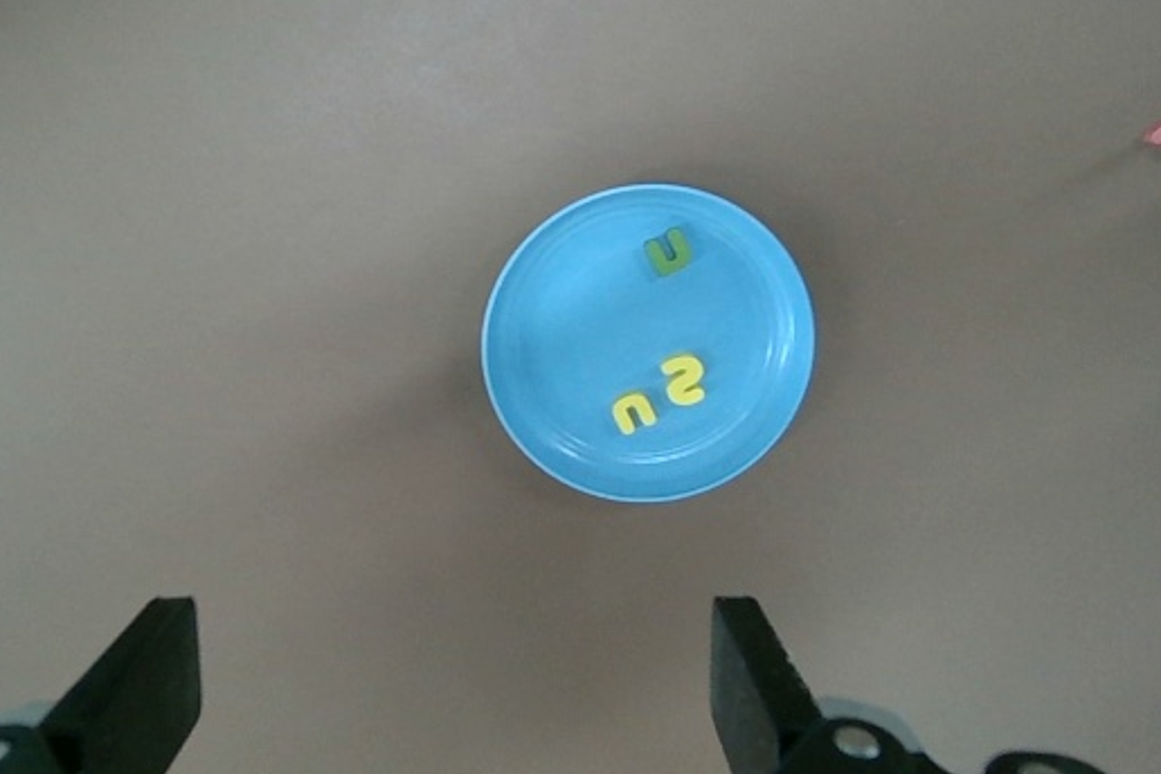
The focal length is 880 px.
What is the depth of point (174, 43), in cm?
50.8
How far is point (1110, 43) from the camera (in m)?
0.505
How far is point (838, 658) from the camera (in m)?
0.587
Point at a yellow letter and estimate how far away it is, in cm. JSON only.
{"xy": [682, 367], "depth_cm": 53.5}
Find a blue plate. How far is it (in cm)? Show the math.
Position in the image: (649, 331)
Endpoints: (482, 343), (813, 343)
Size in the image = 813 - 482 = 331 px
Physical size: about 19.7 cm
Depth = focal length * physical size / size in the image = 880 * 19.7 / 331 = 52.4 cm
